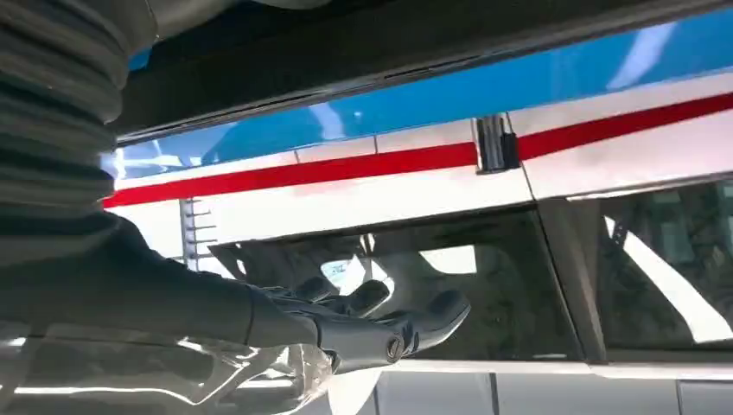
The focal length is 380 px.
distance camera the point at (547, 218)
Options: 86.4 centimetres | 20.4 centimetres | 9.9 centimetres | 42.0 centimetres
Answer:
86.4 centimetres
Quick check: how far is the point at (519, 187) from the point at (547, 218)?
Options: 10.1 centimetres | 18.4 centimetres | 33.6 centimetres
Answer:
10.1 centimetres
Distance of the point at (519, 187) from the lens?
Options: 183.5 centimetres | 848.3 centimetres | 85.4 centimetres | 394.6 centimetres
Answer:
85.4 centimetres
